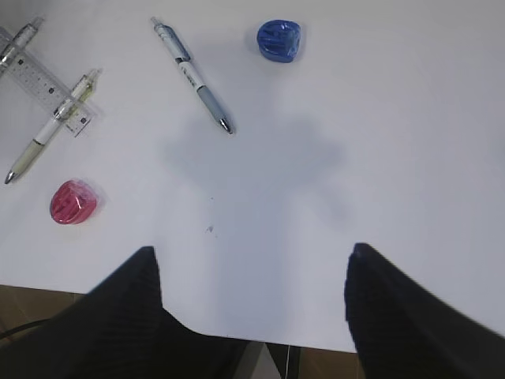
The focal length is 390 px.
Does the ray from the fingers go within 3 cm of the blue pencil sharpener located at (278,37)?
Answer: No
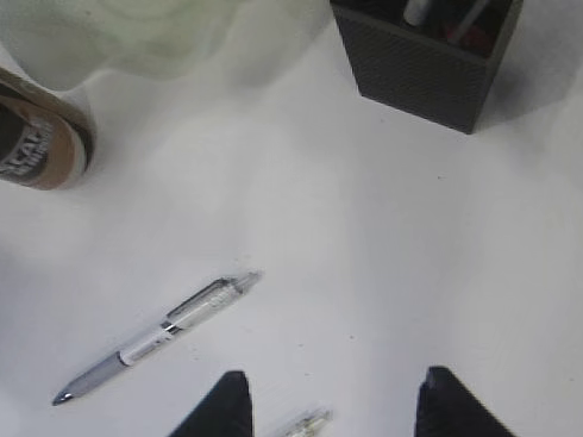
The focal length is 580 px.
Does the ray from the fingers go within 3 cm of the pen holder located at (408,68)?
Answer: No
